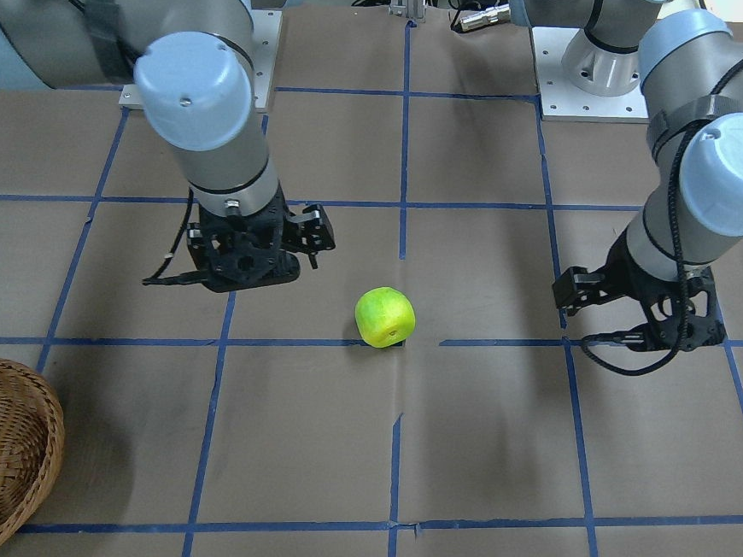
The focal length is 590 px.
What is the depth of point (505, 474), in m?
0.772
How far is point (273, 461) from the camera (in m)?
0.765
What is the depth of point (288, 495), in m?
0.745
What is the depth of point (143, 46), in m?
0.488
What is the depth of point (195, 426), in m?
0.782
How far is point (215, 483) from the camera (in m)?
0.748
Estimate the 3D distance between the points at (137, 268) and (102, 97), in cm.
36.5
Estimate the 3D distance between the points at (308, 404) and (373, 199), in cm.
34.6
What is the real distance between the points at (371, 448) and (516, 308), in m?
0.288
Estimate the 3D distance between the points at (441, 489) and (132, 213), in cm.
63.7
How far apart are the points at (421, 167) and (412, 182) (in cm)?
3.5
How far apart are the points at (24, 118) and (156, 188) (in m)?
0.302
